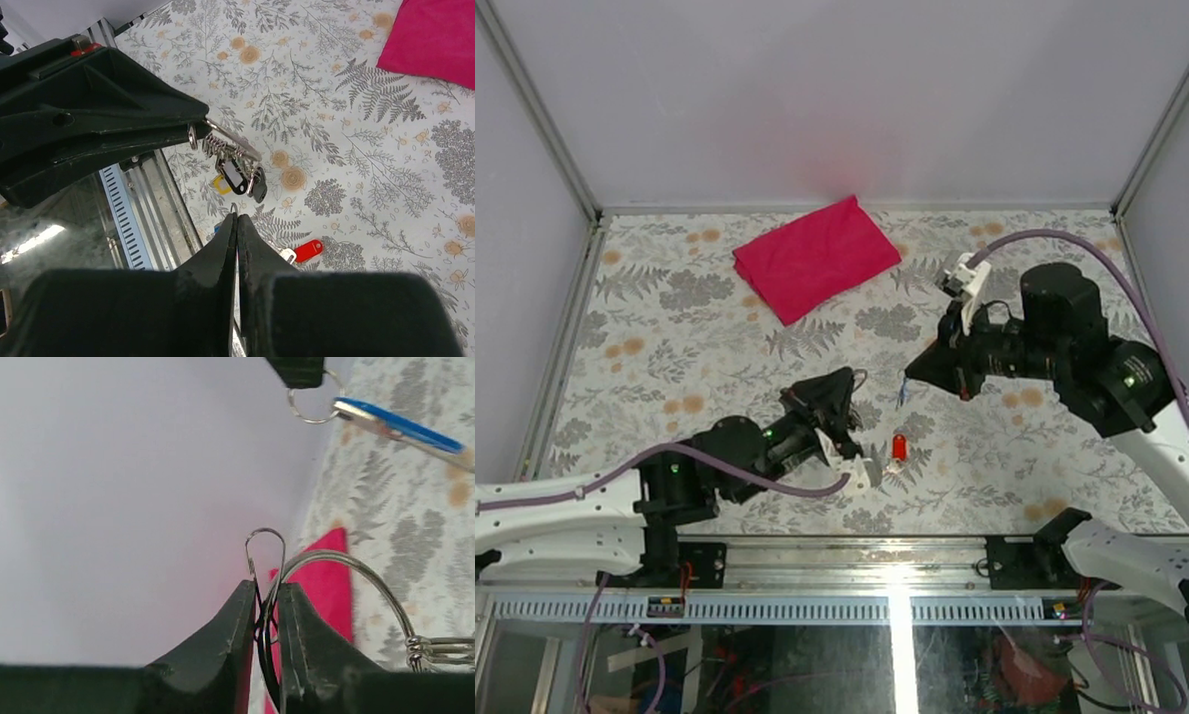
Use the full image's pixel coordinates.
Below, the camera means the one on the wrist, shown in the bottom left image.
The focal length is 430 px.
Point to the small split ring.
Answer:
(305, 406)

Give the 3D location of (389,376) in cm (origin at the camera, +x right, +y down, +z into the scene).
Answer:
(24.5, -25.8, 67.6)

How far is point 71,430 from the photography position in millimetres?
686

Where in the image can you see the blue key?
[400, 428]

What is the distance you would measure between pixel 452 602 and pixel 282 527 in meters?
0.417

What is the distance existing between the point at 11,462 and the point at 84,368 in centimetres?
18.2

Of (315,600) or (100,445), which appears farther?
(100,445)

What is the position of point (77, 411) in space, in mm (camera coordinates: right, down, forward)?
(-248, -191, 687)

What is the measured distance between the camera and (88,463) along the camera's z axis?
69.6 centimetres

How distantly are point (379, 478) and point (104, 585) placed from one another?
462 mm

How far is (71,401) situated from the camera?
0.684m

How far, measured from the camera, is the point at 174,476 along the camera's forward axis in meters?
0.743

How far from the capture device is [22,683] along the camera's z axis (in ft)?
0.112

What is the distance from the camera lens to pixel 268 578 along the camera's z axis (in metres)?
0.809

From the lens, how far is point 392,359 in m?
0.681

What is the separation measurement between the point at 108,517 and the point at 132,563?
0.278 ft

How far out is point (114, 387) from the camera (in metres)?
0.704

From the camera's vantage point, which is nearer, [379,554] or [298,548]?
[379,554]

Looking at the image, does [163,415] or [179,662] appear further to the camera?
[163,415]
